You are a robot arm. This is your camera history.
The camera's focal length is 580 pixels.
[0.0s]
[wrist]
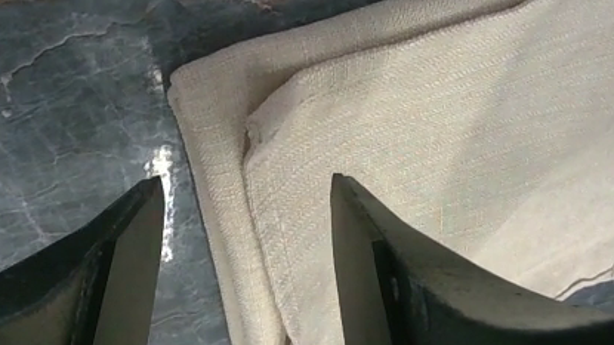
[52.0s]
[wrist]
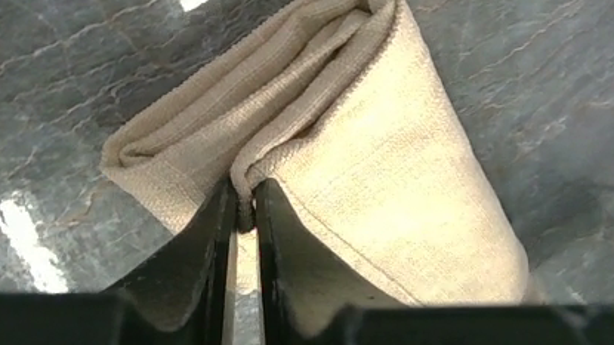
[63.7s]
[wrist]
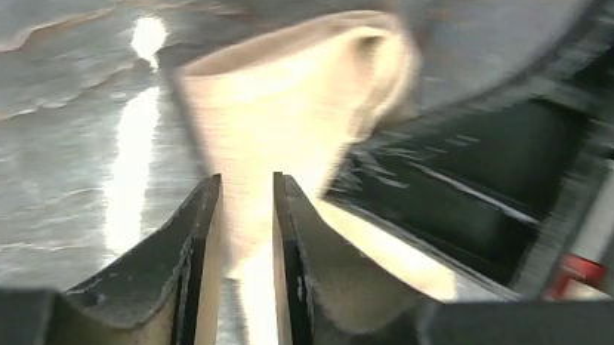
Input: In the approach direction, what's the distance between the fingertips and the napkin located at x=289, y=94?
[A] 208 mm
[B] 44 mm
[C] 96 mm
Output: B
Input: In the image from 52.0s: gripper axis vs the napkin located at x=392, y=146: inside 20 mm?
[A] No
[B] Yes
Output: A
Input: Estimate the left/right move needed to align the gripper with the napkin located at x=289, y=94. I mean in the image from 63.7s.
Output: Right 13 mm.
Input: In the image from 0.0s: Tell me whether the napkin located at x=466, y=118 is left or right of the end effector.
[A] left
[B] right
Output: B
